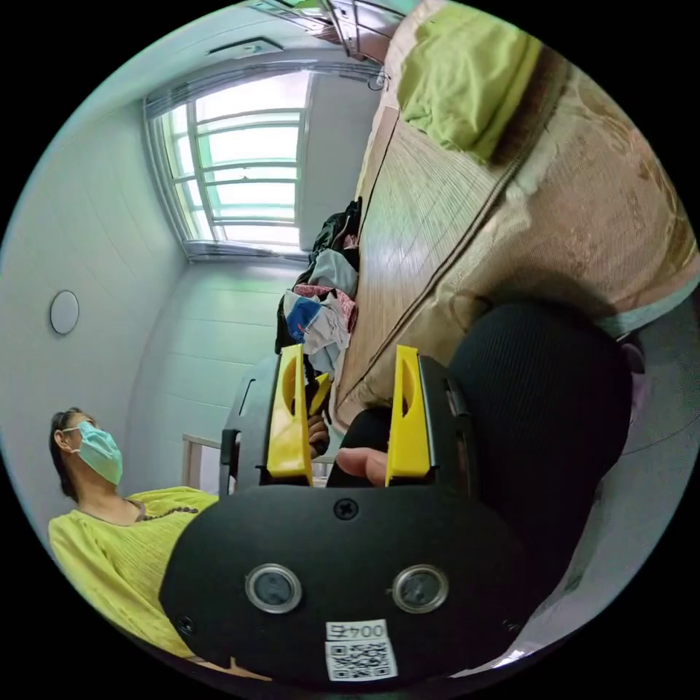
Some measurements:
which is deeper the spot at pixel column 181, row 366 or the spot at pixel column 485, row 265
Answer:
the spot at pixel column 181, row 366
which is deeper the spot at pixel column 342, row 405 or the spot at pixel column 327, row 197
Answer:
the spot at pixel column 327, row 197
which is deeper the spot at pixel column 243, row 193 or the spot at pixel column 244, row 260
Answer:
the spot at pixel column 244, row 260
